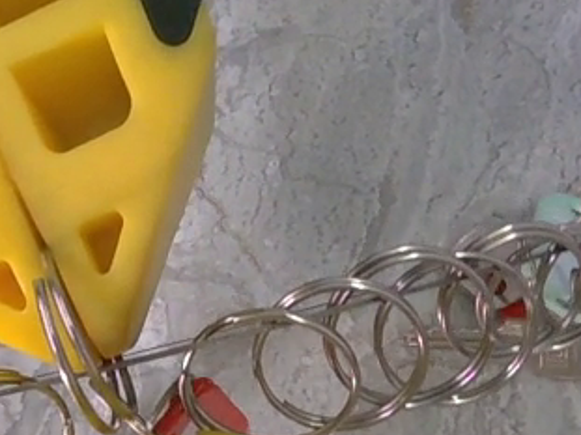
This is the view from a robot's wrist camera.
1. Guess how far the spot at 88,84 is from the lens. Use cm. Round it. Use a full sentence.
From the lens, the spot at 88,84 is about 8 cm away.
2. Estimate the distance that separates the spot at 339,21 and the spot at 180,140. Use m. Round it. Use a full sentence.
As the crow flies, the spot at 339,21 to the spot at 180,140 is 0.19 m.
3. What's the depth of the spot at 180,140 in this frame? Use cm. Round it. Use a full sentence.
The distance between the lens and the spot at 180,140 is 8 cm.
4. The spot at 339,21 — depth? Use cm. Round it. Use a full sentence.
Seen from the camera, the spot at 339,21 lies at a depth of 26 cm.
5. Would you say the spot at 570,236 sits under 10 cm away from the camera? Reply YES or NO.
NO
